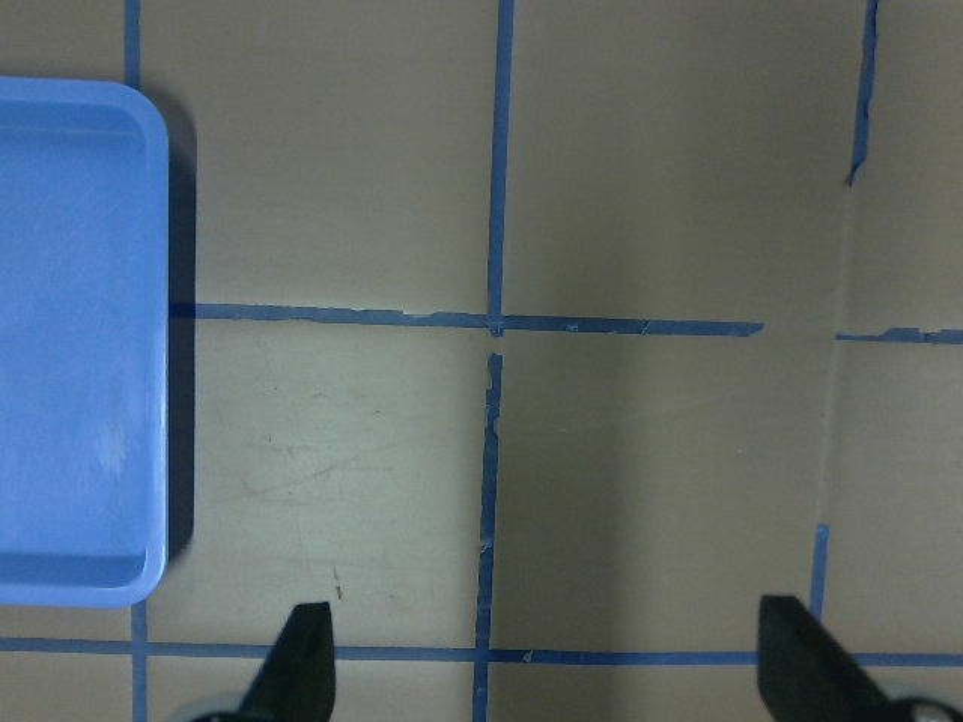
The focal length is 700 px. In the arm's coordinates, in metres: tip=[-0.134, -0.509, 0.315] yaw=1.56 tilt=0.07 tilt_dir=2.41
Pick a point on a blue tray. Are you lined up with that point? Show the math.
Blue tray: at (82, 143)
Where the gripper would land: (486, 419)
Gap right in the image ≈ -0.258 m
Gap up in the image ≈ 0.188 m
Image right, in the arm's axes = (cos(yaw), sin(yaw)) = (cos(1.56), sin(1.56)) = (0.011, 1.000)
Image up, in the arm's axes = (-sin(yaw), cos(yaw)) = (-1.000, 0.011)
Move = gap right × image right + gap up × image up = -0.258 × (0.011, 1.000) + 0.188 × (-1.000, 0.011) = (-0.191, -0.256) m
Target = tip + move = (-0.134, -0.509) + (-0.191, -0.256) = (-0.325, -0.765) m
Distance to move = √((-0.191)² + (-0.256)²) = 0.319 m
Lined up (within 0.02 m)? 0.319 ≥ 0.02, so no
